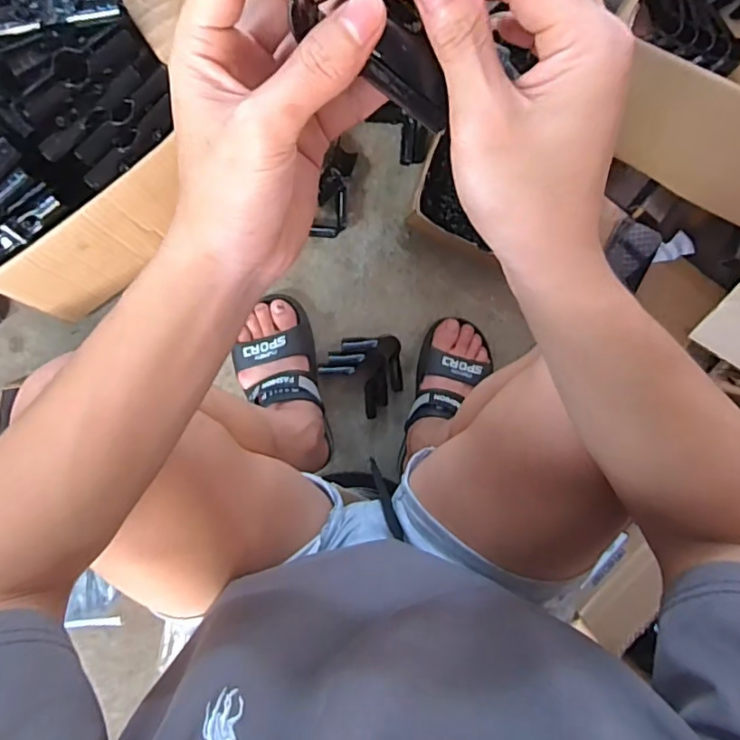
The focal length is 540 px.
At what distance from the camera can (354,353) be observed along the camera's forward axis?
2.507ft

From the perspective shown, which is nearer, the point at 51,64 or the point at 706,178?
the point at 51,64

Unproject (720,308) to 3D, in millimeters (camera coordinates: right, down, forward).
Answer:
(425, -74, 653)

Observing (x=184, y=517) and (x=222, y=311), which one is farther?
(x=184, y=517)

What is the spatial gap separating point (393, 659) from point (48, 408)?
235mm

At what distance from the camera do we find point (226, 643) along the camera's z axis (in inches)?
12.65

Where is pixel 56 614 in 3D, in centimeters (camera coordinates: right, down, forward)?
(-17.5, 13.6, 30.0)

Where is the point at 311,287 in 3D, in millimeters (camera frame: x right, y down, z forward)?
(-83, -118, 764)

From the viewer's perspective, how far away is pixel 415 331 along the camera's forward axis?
0.78m

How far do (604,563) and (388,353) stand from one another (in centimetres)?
41.3

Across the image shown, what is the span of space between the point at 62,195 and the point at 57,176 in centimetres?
1.9

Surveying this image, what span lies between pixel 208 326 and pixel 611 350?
0.630 ft

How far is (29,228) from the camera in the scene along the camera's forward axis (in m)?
0.59

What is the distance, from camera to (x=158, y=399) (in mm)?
269

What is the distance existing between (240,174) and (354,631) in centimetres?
28.4

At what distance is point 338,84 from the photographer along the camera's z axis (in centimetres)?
20.4

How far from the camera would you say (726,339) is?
2.084 ft

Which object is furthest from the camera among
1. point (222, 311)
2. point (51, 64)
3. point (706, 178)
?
point (706, 178)

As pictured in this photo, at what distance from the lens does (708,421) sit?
0.29 meters

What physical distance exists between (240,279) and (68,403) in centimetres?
10.3

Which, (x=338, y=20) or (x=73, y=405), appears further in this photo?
(x=73, y=405)

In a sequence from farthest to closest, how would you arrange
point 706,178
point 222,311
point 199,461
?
point 706,178
point 199,461
point 222,311

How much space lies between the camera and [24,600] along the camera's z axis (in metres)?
0.28
